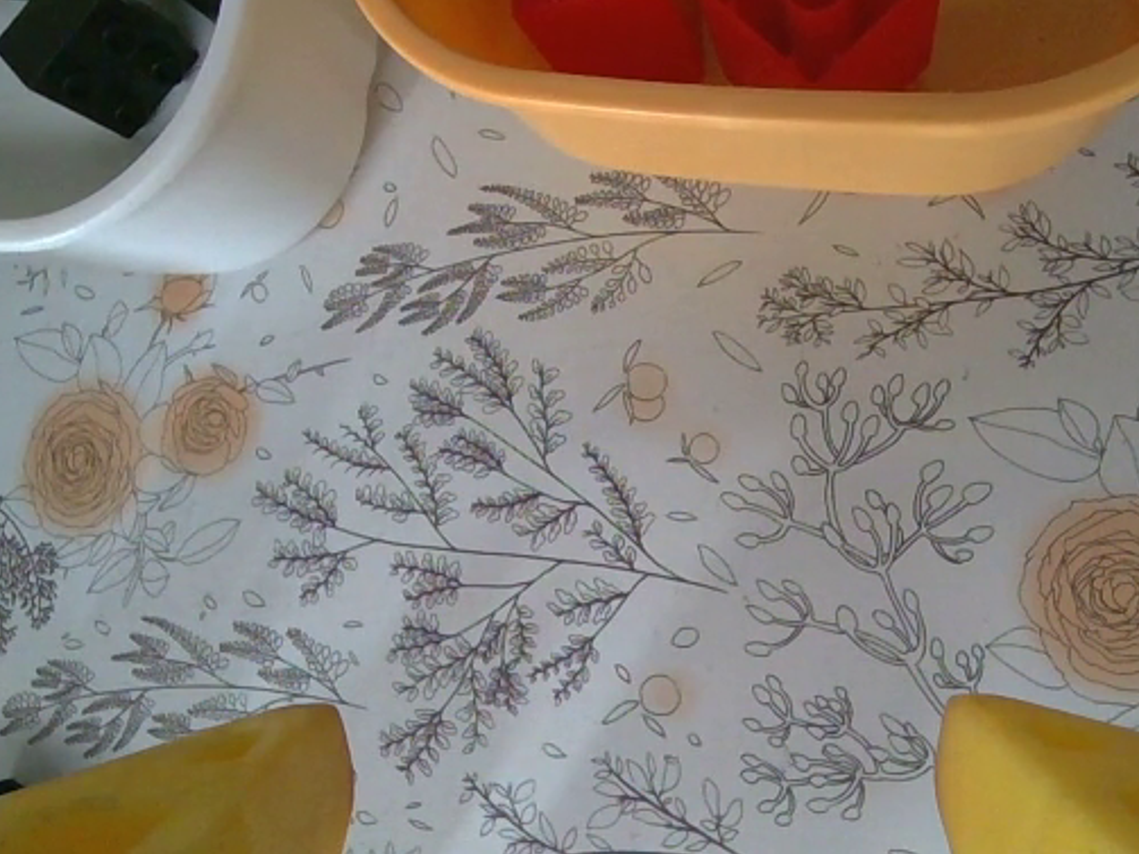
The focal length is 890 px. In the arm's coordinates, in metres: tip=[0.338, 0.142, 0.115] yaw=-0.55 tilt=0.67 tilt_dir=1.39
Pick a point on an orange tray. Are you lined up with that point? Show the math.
Orange tray: pixel (809, 127)
Where the gripper would land, going straight down: (771, 656)
Error right in the image ≈ 0.019 m
Error up in the image ≈ 0.084 m
Image right, in the arm's axes = (cos(yaw), sin(yaw)) = (cos(-0.55), sin(-0.55)) = (0.853, -0.523)
Image up, in the arm's axes = (-sin(yaw), cos(yaw)) = (0.523, 0.853)
Move = error right · image right + error up · image up = 0.019 · (0.853, -0.523) + 0.084 · (0.523, 0.853) = (0.060, 0.062) m
Goal = tip + move = (0.338, 0.142) + (0.060, 0.062) = (0.398, 0.204) m
Distance to move = √(0.060² + 0.062²) = 0.086 m
Lined up (within 0.02 m)? 0.086 ≥ 0.02, so no
